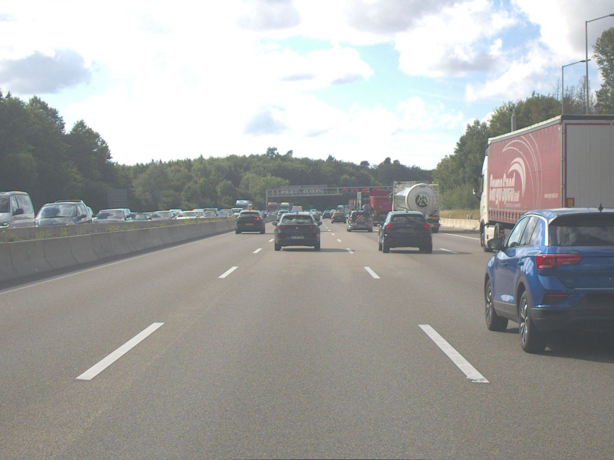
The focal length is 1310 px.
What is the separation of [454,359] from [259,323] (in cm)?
477

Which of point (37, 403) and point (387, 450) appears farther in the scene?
point (37, 403)

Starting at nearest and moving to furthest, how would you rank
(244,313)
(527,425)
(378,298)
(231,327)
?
(527,425)
(231,327)
(244,313)
(378,298)

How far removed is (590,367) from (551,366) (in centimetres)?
45

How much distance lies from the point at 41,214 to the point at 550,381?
108 feet

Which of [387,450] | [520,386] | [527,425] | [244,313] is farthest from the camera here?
[244,313]

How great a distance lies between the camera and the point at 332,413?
388 inches

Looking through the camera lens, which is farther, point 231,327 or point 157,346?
point 231,327

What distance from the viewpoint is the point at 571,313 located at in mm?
12051

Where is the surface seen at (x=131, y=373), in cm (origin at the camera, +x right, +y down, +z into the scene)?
(-163, 133, 1227)

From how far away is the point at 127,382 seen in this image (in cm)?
1133

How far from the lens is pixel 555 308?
503 inches

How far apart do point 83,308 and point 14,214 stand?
2112 cm

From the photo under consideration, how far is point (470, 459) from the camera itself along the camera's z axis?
8.10 m

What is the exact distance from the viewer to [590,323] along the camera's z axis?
12.0 metres

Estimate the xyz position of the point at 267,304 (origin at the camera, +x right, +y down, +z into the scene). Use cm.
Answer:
(-64, 120, 2125)

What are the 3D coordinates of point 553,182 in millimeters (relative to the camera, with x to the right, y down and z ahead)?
(6869, -1307, 36527)

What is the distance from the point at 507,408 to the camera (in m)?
10.1

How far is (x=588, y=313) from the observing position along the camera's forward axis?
12.0m

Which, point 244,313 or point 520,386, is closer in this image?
point 520,386

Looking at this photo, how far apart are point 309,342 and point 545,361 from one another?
307 centimetres

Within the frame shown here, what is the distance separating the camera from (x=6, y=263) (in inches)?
1062

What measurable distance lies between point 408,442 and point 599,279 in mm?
4079
